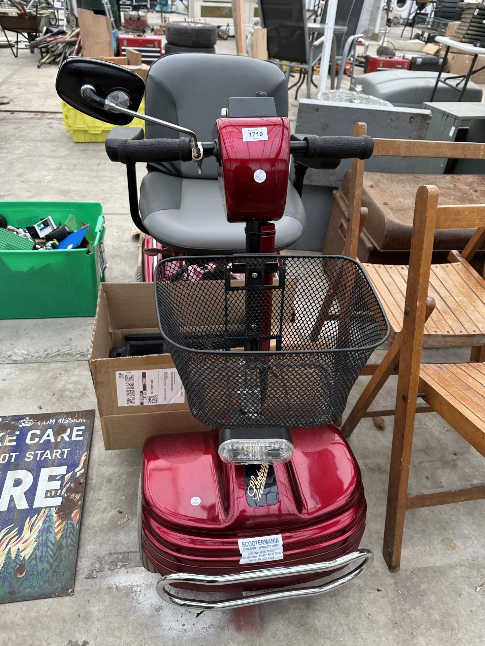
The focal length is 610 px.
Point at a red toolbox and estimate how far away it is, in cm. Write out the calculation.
Pixel: (385, 63)
Edges: (364, 64), (410, 63)
Apparent size = √((410 - 364)² + (64 - 63)²) = 46 px
Actual size ≈ 36.2 cm
Distance = focal length · actual size / apparent size = 610 · 36.2 / 46 = 480.0 cm
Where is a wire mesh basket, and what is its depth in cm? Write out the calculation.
Pixel: (267, 336)
Edges: (161, 328), (382, 342)
Apparent size = √((382 - 161)² + (342 - 328)²) = 221 px
Actual size ≈ 34.9 cm
Distance = focal length · actual size / apparent size = 610 · 34.9 / 221 = 96.3 cm
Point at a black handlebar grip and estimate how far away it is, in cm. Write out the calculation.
Pixel: (154, 150)
Edges: (118, 151), (191, 149)
Apparent size = √((191 - 118)² + (151 - 149)²) = 73 px
Actual size ≈ 10.9 cm
Distance = focal length · actual size / apparent size = 610 · 10.9 / 73 = 91.1 cm
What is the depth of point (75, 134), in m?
3.093
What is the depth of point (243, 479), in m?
1.028
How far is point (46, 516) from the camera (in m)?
1.219
